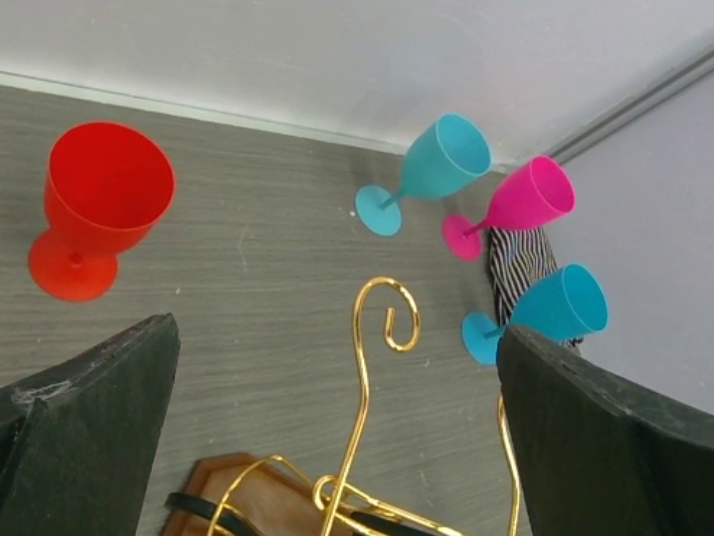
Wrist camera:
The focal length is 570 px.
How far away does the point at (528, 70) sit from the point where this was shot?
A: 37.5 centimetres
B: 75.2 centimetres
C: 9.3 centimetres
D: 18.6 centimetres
B
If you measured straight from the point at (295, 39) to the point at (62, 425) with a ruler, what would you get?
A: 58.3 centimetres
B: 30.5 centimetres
A
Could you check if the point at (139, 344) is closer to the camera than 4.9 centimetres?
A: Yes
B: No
B
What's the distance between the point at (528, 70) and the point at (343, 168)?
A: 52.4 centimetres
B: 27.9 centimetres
B
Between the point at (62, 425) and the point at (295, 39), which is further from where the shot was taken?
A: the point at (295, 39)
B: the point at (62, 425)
A
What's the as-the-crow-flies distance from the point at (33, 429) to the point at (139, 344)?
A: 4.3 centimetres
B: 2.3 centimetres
A
